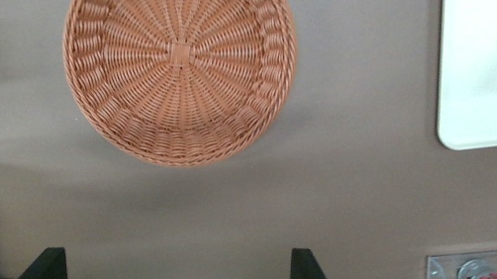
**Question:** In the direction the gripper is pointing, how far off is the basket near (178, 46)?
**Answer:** ~37.7 centimeters

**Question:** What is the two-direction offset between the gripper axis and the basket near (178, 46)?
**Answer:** left: 2.9 centimeters, up: 10.6 centimeters

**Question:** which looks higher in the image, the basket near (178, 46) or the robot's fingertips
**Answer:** the basket near (178, 46)

